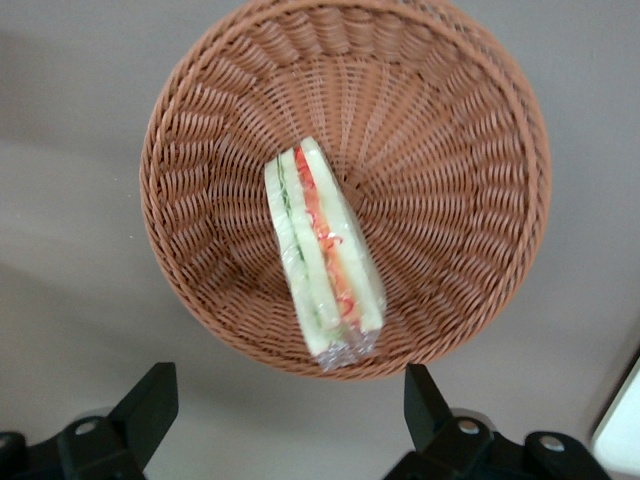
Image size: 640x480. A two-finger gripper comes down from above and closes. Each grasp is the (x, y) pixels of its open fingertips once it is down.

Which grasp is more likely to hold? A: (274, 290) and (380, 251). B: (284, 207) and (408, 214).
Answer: A

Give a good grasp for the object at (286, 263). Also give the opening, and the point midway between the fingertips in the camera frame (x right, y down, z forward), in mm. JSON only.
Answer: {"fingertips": [[280, 291], [375, 253]], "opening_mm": 69, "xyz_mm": [3, 18, 253]}

